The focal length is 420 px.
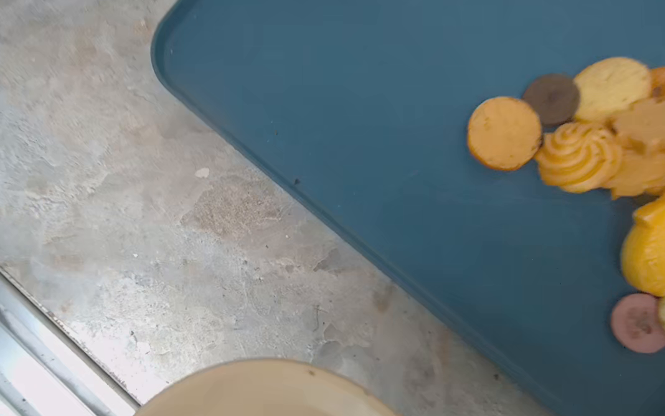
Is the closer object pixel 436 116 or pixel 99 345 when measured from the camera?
pixel 99 345

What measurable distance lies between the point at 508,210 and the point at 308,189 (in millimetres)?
121

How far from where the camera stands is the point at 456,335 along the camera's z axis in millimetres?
259

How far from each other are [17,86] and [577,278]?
383 mm

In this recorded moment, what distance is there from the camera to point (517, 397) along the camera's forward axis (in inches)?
9.99

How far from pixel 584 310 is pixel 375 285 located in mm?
118

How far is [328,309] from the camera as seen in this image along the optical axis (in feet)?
0.839

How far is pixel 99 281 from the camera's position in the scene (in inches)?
9.74

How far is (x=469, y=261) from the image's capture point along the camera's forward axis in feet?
0.871

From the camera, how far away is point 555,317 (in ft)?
0.861

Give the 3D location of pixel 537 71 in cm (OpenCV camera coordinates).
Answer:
(12.6, -7.9, 29.7)

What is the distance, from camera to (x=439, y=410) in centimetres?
24.8

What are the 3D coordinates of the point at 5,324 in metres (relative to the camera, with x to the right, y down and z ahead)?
(-0.211, 0.070, 0.237)

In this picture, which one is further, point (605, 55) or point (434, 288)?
point (605, 55)

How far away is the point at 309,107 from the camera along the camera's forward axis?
0.280 metres

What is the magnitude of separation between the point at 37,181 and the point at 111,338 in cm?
11.4

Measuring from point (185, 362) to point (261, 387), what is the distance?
7.49 inches

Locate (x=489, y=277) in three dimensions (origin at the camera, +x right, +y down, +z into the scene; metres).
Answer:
(0.091, 0.040, 0.264)

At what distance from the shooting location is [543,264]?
0.269m

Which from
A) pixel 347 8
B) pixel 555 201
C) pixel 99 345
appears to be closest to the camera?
pixel 99 345

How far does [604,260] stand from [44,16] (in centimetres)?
40.0

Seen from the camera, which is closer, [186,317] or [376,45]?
[186,317]

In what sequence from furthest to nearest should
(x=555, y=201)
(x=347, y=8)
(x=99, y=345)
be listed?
(x=347, y=8)
(x=555, y=201)
(x=99, y=345)
